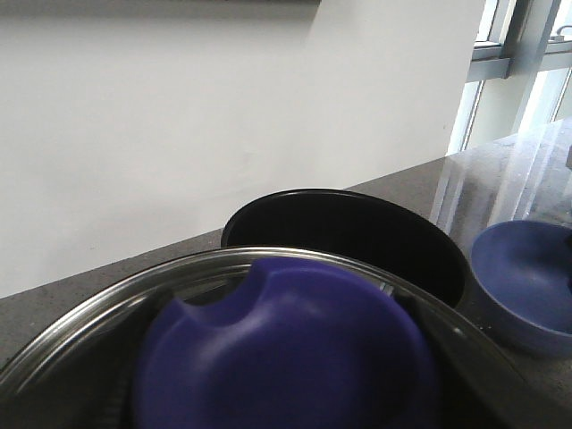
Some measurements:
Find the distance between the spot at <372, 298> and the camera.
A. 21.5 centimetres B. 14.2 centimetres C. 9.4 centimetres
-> C. 9.4 centimetres
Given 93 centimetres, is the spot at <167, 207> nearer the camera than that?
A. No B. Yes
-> B. Yes
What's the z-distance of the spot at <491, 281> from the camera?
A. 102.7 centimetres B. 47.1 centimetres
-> B. 47.1 centimetres
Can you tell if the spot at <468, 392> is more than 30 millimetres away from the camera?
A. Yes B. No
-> A. Yes
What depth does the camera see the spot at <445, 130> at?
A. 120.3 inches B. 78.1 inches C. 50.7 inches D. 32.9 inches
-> D. 32.9 inches
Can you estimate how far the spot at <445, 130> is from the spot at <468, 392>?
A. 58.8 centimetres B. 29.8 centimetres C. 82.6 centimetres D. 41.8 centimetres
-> C. 82.6 centimetres
